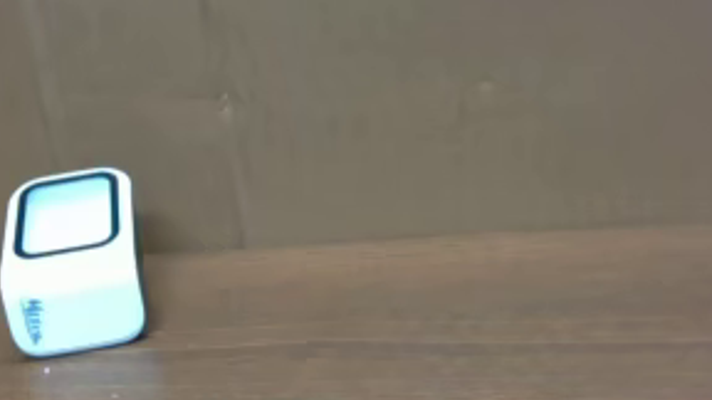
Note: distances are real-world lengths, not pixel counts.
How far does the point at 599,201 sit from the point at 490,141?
0.10 m

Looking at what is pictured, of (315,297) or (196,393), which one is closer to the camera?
(196,393)

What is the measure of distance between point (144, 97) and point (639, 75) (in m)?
0.36

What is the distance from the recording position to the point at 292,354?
490mm

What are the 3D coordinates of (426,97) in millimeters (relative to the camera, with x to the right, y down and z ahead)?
(50, -74, 610)

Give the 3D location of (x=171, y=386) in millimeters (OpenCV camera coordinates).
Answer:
(-111, 112, 466)

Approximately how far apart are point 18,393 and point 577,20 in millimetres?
447

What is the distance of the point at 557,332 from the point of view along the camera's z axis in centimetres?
49.1

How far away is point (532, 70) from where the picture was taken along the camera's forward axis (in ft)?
1.96

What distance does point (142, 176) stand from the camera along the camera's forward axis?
0.65 metres

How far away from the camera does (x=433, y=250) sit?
61.2cm

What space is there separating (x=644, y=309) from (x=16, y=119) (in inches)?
19.27

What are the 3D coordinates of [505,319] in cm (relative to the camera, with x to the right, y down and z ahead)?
(9.2, 7.5, 50.9)

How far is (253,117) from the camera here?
0.62m

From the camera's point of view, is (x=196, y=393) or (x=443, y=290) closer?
(x=196, y=393)

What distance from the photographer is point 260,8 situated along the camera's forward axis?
593 mm

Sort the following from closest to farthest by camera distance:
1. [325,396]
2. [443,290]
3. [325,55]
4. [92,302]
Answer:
1. [325,396]
2. [92,302]
3. [443,290]
4. [325,55]

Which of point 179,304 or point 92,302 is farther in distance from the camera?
point 179,304

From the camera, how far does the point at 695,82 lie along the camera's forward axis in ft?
1.95

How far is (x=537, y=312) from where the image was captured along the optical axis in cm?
51.6

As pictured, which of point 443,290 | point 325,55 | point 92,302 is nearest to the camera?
point 92,302

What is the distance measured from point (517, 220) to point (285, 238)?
7.24 inches

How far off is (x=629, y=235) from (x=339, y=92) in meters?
0.24
